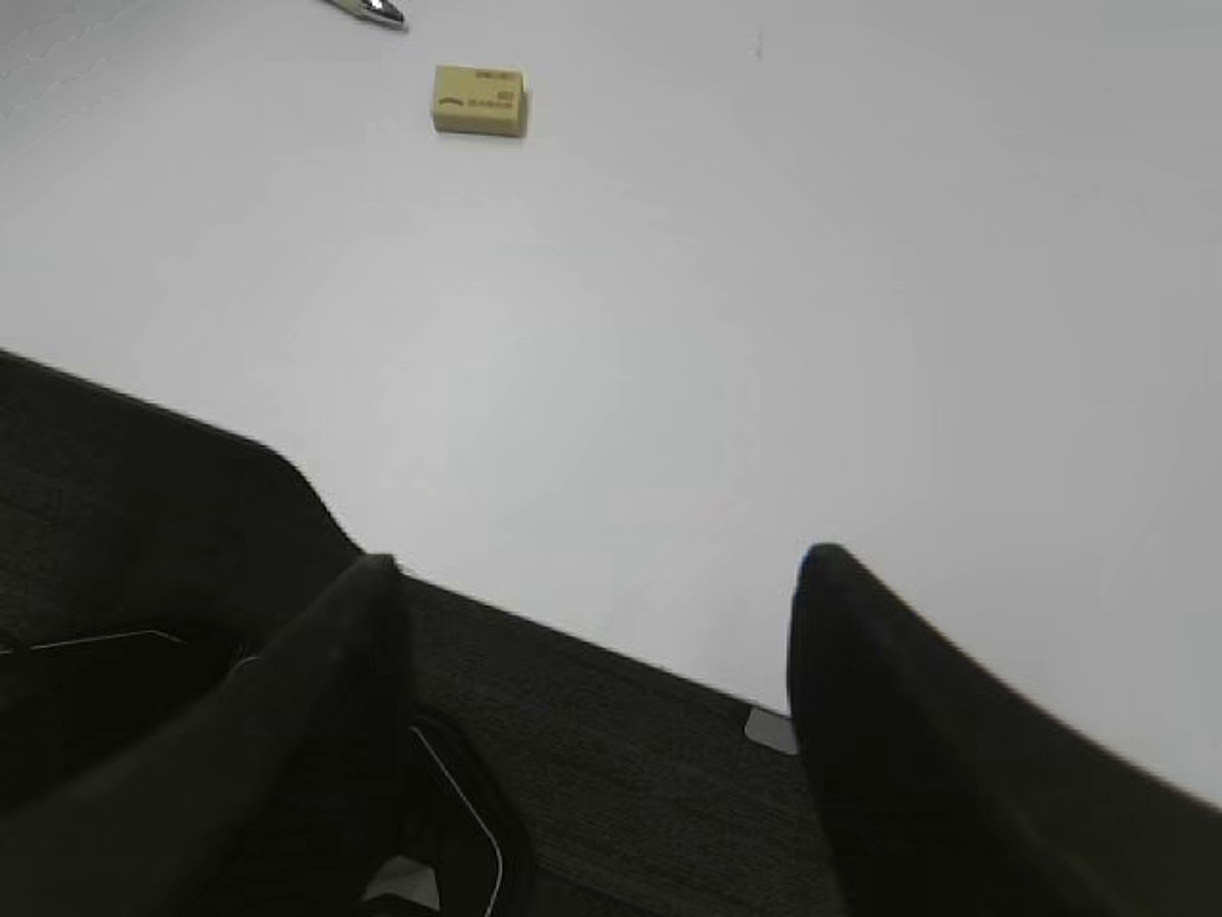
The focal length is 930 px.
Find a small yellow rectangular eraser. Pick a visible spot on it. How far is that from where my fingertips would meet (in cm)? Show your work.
Where the fingertips would meet: pixel (606, 620), depth ≈ 12.1 cm
Small yellow rectangular eraser: pixel (478, 100), depth ≈ 34.2 cm
Ahead = object depth - fingertip depth = 34.2 - 12.1 = 22.1 cm
Right of the fingertips ≈ -4.9 cm
Down from the fingertips ≈ -14.3 cm
Total distance = √(ahead² + right² + down²) = √(22.1² + (-4.9)² + (-14.3)²) = 26.8 cm
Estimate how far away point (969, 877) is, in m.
0.070
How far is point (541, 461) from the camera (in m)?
0.315
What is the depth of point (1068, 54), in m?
0.366
